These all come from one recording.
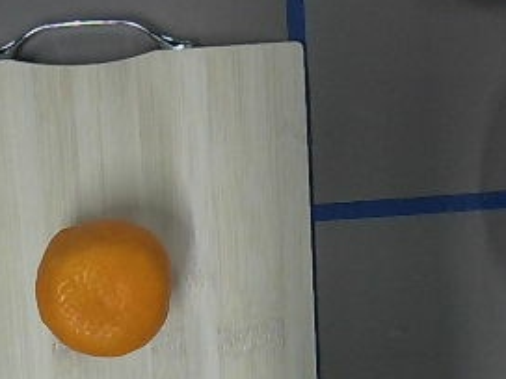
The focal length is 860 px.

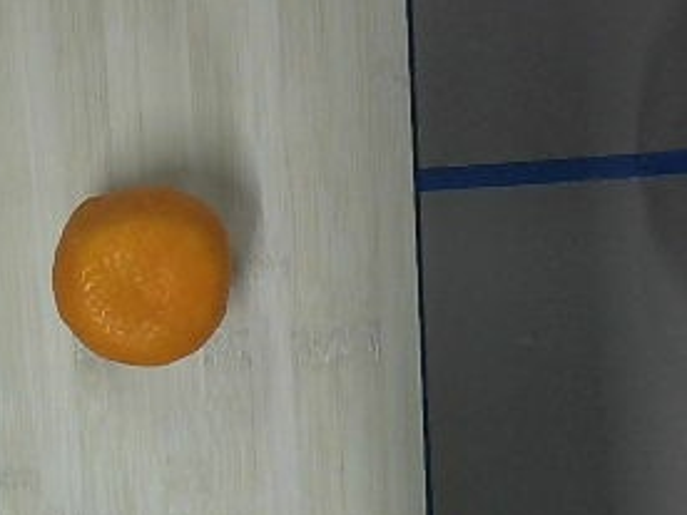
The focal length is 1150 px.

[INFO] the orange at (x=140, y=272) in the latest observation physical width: 2.7 in.
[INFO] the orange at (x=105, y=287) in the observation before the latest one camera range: 16.7 in.
